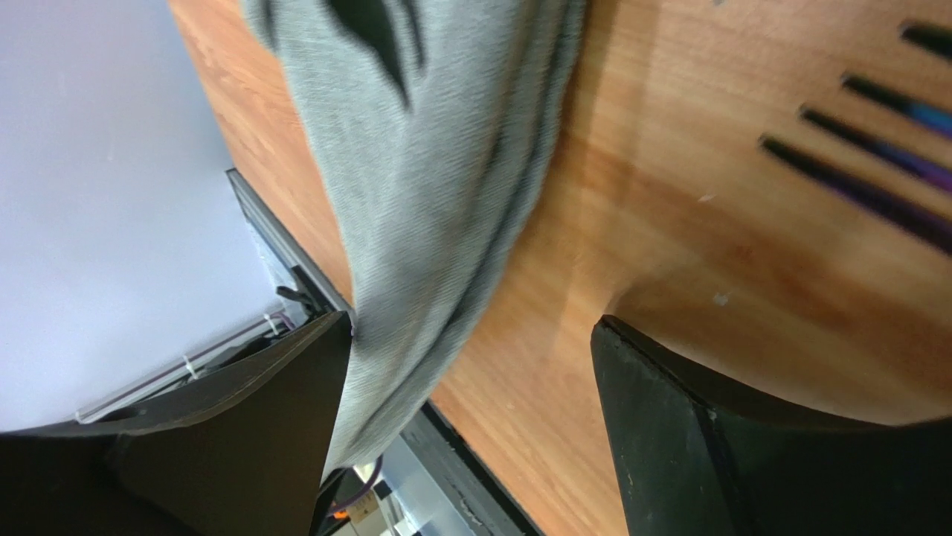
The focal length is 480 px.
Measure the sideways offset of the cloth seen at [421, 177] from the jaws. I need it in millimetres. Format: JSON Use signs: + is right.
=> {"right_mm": -13}
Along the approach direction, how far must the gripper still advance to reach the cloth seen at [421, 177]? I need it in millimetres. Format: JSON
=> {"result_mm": 19}
